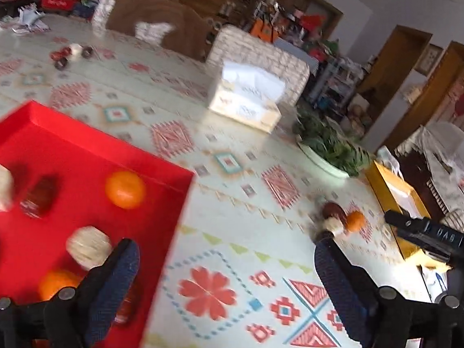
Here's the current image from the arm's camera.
Is it the tissue box seen at x=233, y=100 or the red box seen at x=37, y=141 that's farther from the camera? the tissue box
Check whether the tissue box seen at x=233, y=100 measures more than 0.1 metres from side to side. No
Estimate how far from the lens the orange seen at x=125, y=189 is. Answer in metres. I'd estimate 0.217 metres.
